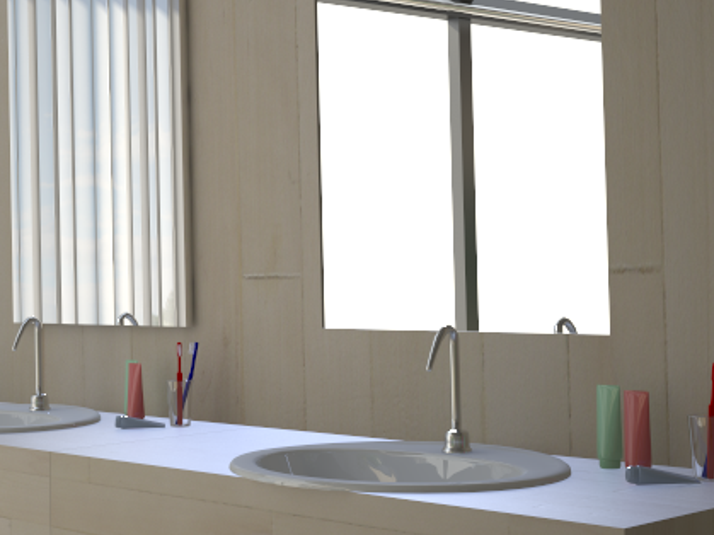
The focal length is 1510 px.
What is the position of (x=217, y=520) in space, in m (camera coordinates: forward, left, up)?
(2.43, 0.23, -0.41)

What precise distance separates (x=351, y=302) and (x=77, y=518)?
679 millimetres

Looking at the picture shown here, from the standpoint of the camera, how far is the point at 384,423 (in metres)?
2.90

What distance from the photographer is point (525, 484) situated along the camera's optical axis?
7.43ft

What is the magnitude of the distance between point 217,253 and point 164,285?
0.17m

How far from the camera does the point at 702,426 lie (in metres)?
2.32

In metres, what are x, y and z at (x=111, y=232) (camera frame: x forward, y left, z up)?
(3.42, 0.56, 0.08)

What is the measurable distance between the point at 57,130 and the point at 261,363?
0.85 m

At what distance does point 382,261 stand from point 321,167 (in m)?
0.24

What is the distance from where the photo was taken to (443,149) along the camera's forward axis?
2.80 metres

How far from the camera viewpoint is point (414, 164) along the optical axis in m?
2.84

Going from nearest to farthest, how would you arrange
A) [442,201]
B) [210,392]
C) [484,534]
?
[484,534], [442,201], [210,392]

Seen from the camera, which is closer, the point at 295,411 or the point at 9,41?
the point at 295,411

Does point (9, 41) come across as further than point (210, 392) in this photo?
Yes

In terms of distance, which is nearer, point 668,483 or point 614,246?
point 668,483

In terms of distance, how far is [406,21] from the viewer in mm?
2852

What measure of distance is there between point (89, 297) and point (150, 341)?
0.22 metres

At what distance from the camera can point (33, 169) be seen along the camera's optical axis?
362 centimetres

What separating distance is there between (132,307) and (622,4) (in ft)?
4.46

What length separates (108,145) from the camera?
3.42 m

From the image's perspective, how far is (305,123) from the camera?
3.03 m

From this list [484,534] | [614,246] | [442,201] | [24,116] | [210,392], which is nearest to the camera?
[484,534]

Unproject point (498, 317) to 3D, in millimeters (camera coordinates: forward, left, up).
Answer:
(2721, -246, -88)
